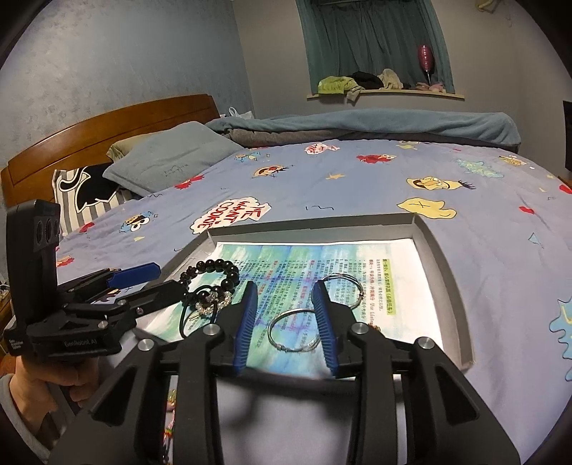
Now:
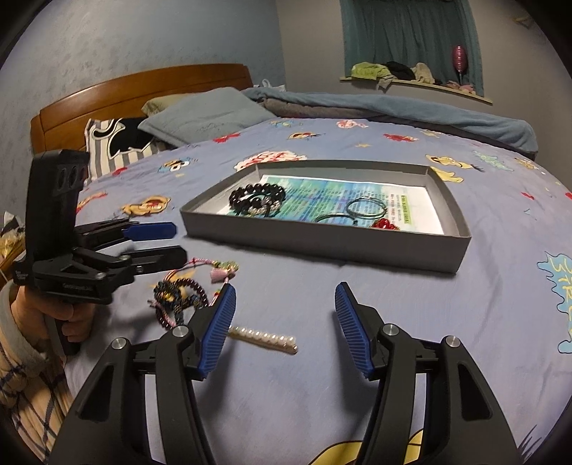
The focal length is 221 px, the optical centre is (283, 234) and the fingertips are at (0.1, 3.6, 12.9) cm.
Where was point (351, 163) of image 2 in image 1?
[317, 222]
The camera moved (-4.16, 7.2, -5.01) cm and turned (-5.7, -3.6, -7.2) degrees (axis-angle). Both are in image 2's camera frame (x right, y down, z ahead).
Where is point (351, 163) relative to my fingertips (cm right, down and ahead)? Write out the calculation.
In image 1: (317, 222)
Lens distortion: too large to triangulate
Depth by eye ~ 30.7 cm
Right of the camera ~ 10.2 cm
Down from the camera ~ -10.6 cm
From the fingertips = (right, down, depth) - fingertips = (10.2, -10.6, 30.7) - (0.1, 3.6, 12.9) = (10.1, -14.2, 17.8) cm
Between the fingers? no
